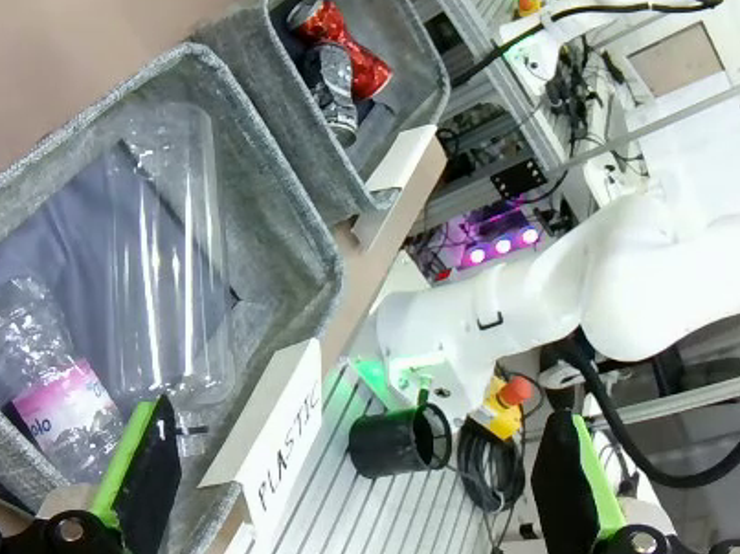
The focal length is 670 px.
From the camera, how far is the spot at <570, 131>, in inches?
62.2

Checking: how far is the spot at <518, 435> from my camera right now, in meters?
1.011

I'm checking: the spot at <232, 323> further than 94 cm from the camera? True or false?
False

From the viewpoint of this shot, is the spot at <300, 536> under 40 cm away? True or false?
False

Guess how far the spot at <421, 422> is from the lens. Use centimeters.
76.8

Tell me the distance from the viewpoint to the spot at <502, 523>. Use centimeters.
96.8

